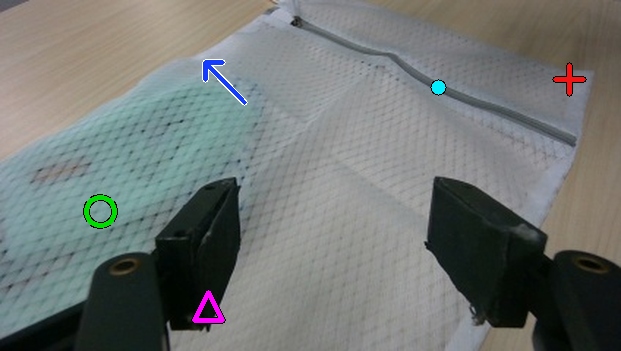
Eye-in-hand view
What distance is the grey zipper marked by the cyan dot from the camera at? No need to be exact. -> about 10 inches
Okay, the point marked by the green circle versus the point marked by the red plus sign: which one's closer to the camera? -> the point marked by the green circle
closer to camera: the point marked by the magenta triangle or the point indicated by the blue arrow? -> the point marked by the magenta triangle
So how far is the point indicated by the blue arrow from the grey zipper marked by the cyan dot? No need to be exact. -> about 8 inches
